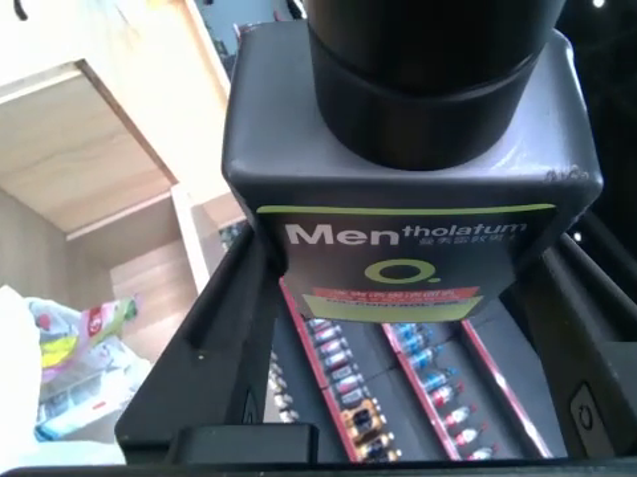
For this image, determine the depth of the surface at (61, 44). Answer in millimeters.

708 millimeters

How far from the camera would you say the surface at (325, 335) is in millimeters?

2579 millimeters

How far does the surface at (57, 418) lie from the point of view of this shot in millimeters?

533 millimeters

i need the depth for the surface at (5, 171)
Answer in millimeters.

789 millimeters

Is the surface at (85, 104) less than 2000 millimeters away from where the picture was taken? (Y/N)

Y

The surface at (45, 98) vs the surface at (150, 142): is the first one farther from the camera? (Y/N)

N

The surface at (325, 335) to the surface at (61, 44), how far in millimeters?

2117 millimeters

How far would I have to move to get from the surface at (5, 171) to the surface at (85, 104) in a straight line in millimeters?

189 millimeters

